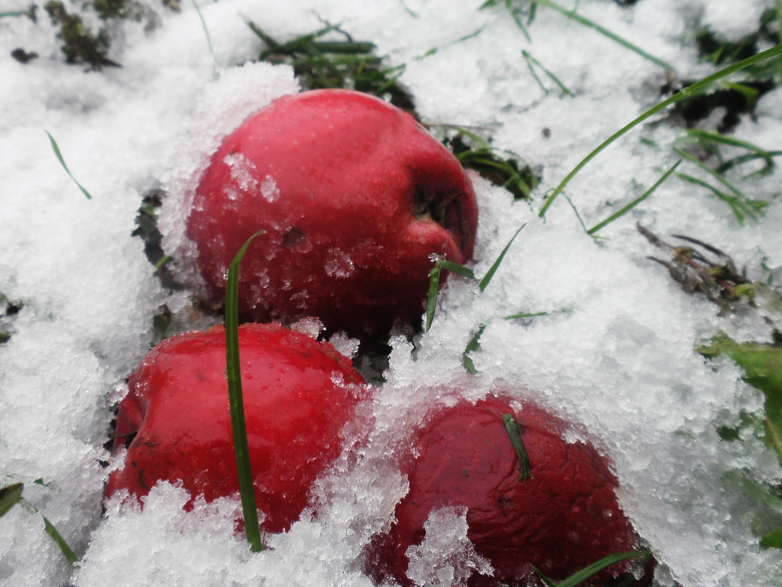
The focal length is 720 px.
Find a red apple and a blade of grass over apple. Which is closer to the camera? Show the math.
Red apple: at (333, 212), depth ≈ 18.1 cm
Blade of grass over apple: at (241, 403), depth ≈ 14.3 cm
Depths: 14.3 < 18.1
Closer: blade of grass over apple
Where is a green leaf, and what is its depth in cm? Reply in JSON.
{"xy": [776, 386], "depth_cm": 18.7}
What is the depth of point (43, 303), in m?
0.203
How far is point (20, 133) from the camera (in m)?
0.251
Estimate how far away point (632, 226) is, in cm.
22.7
